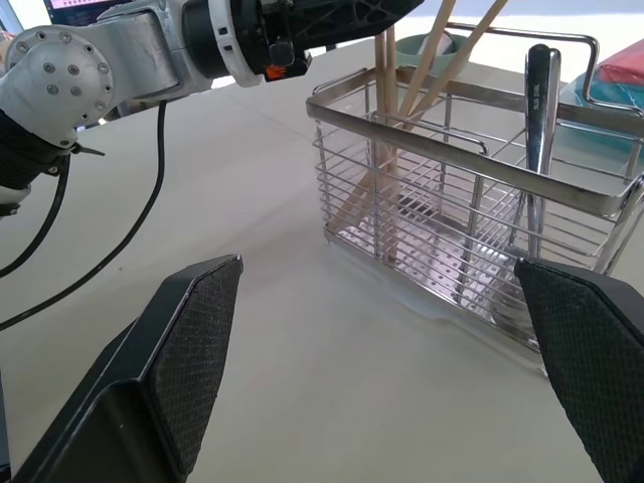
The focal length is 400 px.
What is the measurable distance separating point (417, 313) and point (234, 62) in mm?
215

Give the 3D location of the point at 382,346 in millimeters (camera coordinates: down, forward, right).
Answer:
(75, 285, 47)

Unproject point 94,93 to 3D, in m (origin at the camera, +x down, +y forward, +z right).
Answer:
(-0.087, 0.230, -0.130)

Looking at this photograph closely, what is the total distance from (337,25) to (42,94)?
0.556ft

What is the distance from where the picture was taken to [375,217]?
304 mm

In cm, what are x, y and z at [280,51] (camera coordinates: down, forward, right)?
(-10.9, 22.8, -2.1)

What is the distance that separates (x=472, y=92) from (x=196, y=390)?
261mm

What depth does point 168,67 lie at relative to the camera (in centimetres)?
24.5

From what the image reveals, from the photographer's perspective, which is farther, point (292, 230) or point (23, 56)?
point (292, 230)

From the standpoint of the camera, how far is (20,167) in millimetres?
241

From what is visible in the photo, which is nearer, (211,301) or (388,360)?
(211,301)

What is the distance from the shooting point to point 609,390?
67mm

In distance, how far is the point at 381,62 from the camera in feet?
1.01

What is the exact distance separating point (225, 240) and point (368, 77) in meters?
0.20

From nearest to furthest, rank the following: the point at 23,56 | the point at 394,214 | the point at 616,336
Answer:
the point at 616,336
the point at 23,56
the point at 394,214

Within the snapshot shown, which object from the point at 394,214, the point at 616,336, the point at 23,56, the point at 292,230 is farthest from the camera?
the point at 292,230

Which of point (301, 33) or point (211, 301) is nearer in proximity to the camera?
point (211, 301)

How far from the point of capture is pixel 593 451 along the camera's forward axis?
0.07m

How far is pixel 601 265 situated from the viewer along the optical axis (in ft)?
0.71

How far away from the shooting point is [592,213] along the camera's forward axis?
18.4 cm

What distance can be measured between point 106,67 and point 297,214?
0.733ft

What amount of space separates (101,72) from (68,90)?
0.02m

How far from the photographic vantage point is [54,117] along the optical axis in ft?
0.76
